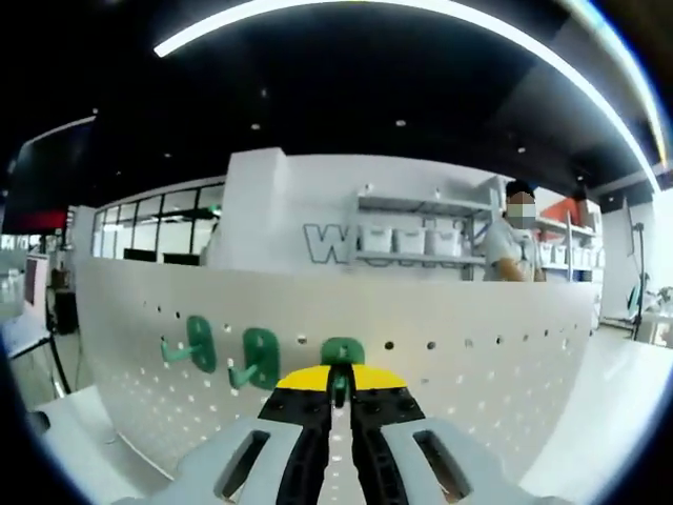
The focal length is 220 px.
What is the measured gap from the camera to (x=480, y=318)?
4.58 inches

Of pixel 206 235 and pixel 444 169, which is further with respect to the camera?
pixel 206 235

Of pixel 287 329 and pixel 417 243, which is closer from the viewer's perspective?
pixel 287 329

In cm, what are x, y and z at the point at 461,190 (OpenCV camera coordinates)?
(157.8, -91.5, 251.6)

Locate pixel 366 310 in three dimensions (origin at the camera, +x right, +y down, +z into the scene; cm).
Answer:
(1.5, 2.8, 12.3)

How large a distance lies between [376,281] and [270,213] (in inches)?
99.10

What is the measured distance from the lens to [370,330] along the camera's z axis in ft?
0.401

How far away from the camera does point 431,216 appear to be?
8.321ft

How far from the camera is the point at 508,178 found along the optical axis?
244.8cm

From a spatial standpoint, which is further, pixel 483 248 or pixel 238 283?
pixel 483 248

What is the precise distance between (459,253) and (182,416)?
230.1 cm

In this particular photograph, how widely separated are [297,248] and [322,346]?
258.2 cm

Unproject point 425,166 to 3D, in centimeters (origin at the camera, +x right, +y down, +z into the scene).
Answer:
(109.7, -121.7, 255.8)

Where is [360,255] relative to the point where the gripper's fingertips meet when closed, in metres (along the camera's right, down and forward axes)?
(0.163, -0.105, 1.845)

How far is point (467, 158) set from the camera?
232.6 centimetres

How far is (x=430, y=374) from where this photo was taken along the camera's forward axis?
0.118 m

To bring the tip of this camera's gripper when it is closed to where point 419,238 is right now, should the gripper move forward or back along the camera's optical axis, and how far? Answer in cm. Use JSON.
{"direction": "forward", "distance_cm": 183.7}

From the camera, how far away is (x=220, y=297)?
0.131 m

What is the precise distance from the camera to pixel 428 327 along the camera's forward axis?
11.9cm

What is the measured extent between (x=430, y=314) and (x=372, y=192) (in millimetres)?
2040

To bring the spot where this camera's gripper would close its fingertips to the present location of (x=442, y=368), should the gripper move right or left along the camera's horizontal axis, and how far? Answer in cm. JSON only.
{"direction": "right", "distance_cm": 5.2}

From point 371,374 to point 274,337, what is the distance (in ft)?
0.207

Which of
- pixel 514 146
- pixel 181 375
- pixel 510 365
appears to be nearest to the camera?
pixel 510 365

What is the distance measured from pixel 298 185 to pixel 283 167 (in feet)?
1.032

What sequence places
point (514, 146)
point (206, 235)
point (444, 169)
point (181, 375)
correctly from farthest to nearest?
point (206, 235) > point (444, 169) > point (514, 146) > point (181, 375)

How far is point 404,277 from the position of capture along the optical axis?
8.398ft

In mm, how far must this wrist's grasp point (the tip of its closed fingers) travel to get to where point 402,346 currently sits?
26
